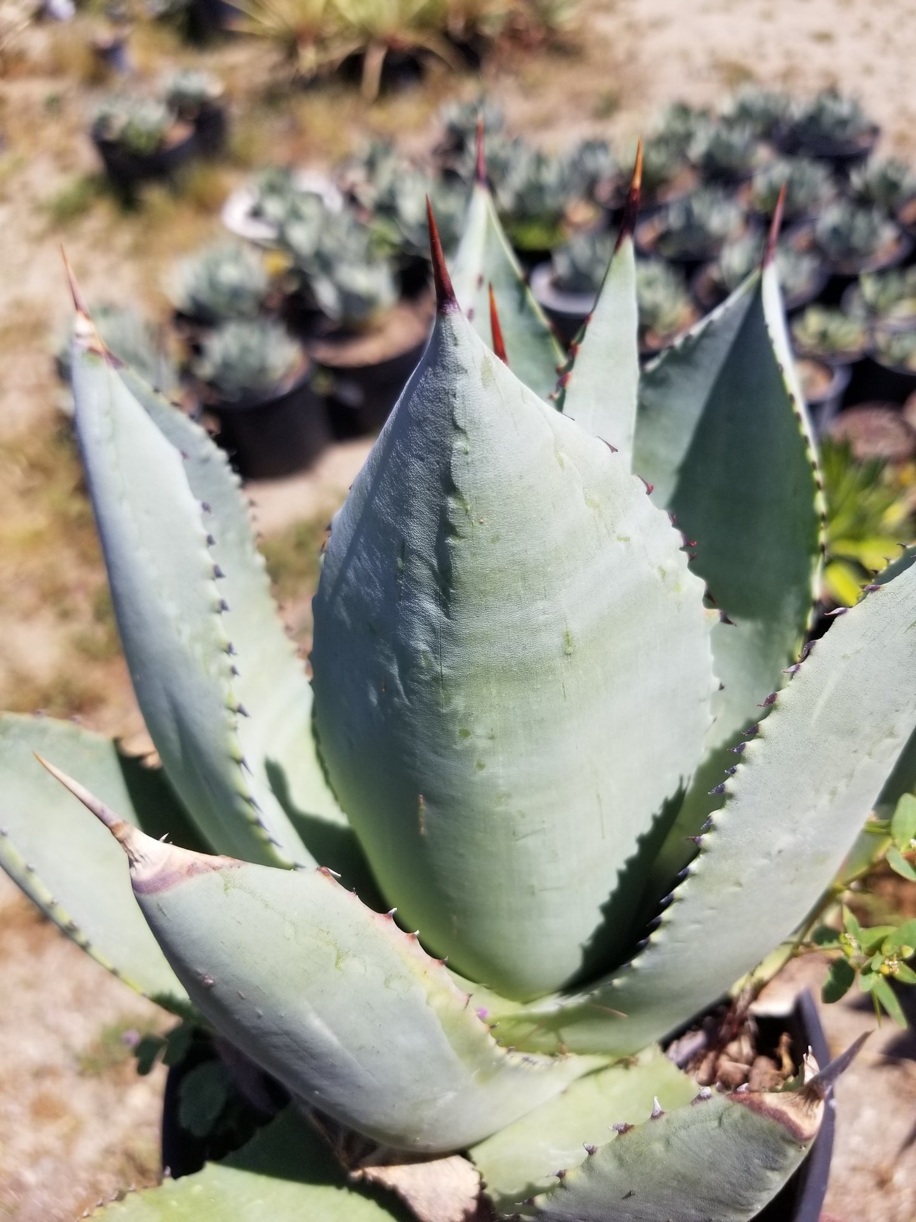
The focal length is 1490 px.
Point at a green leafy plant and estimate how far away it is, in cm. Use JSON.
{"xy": [248, 359], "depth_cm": 168.1}
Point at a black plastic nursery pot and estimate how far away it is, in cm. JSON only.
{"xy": [274, 430], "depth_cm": 172.6}
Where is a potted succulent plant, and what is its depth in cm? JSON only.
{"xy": [362, 324], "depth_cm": 179.4}
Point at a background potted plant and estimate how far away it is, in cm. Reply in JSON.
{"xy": [260, 397], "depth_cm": 169.7}
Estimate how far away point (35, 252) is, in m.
2.242
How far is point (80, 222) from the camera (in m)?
2.289
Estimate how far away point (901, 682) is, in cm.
84.6
